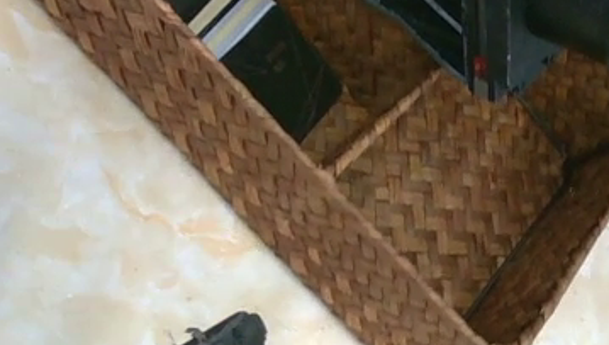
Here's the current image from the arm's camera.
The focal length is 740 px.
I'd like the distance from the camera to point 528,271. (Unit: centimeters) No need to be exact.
Approximately 36 centimeters.
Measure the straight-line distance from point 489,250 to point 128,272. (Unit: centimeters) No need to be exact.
Approximately 19 centimeters.
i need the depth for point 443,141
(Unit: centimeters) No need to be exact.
Approximately 41 centimeters.
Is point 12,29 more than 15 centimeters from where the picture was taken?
Yes.
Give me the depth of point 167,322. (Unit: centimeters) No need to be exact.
Approximately 32 centimeters.
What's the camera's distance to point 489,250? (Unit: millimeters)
Approximately 401 millimeters.
